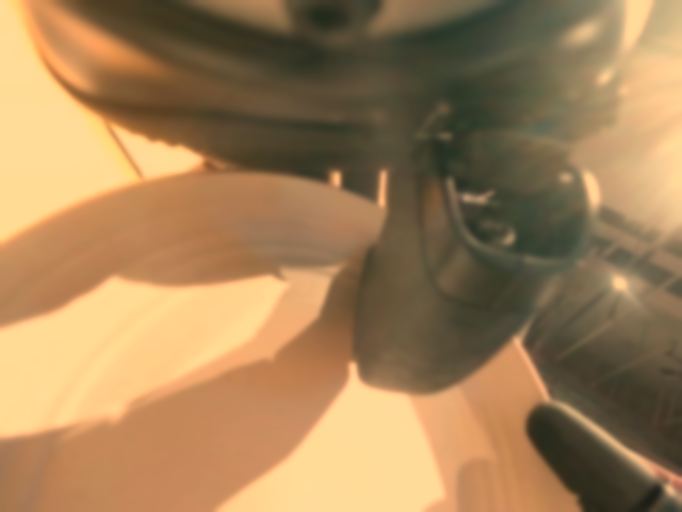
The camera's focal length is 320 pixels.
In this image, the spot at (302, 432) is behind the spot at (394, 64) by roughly 4 cm.
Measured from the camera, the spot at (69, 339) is 8 cm away.
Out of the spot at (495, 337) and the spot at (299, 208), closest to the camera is the spot at (495, 337).
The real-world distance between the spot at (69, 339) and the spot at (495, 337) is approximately 10 cm.
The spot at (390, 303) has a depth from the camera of 7 cm.
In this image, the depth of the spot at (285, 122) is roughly 7 cm.
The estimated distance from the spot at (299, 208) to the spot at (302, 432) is 7 cm.
